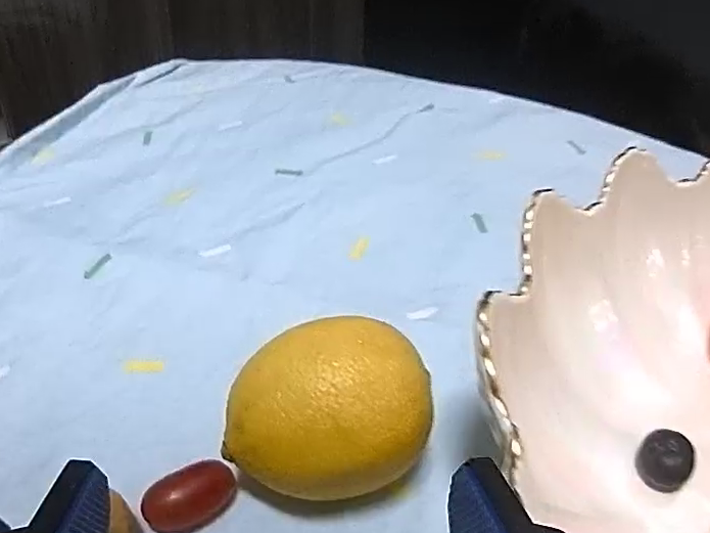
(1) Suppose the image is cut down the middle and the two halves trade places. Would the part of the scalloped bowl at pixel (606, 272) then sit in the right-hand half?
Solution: no
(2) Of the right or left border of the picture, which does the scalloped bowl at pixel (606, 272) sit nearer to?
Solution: right
